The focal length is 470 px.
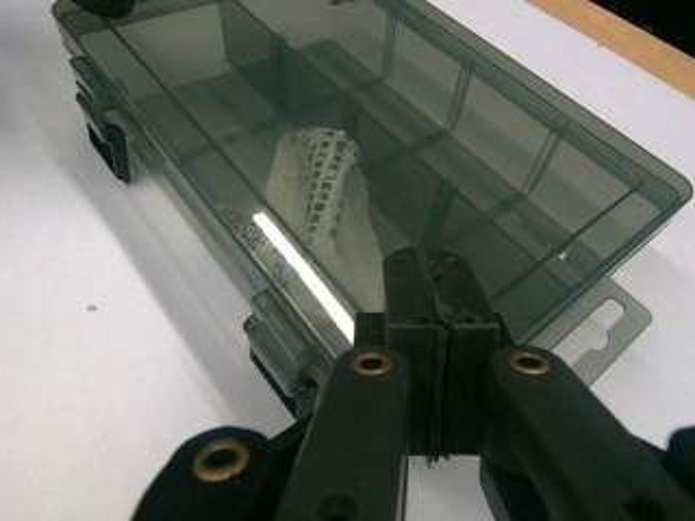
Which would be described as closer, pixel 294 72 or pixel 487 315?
pixel 487 315

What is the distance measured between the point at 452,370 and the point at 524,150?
0.471 feet

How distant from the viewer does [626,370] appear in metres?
0.159

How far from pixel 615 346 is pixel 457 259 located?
0.055m

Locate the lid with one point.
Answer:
(326, 189)

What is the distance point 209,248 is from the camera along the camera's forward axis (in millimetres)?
169

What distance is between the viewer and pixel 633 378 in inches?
6.18

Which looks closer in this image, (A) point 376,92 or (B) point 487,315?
(B) point 487,315

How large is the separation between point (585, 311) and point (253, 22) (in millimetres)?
170

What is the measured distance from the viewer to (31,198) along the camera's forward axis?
183mm

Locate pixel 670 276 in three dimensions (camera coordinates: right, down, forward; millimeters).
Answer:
(133, 7, 185)

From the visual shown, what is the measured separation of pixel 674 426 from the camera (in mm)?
148

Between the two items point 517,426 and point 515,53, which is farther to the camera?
point 515,53

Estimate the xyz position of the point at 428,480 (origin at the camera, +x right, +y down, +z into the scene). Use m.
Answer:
(0.023, 0.063, 0.134)

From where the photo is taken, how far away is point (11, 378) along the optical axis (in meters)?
0.143

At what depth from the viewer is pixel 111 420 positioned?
13.8 cm

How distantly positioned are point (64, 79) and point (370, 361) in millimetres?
226

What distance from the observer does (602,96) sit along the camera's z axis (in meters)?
0.257
